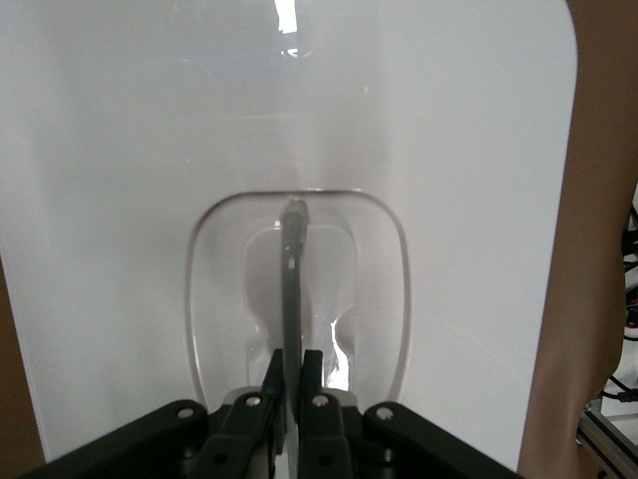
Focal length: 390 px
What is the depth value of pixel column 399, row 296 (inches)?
11.2 in

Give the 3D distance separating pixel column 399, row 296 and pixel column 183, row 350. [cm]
15.6 cm

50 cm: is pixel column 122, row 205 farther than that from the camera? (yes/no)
No

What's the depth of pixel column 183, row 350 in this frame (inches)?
10.2 in

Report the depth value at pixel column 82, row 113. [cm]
30.0 cm

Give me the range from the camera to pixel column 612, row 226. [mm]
483 mm

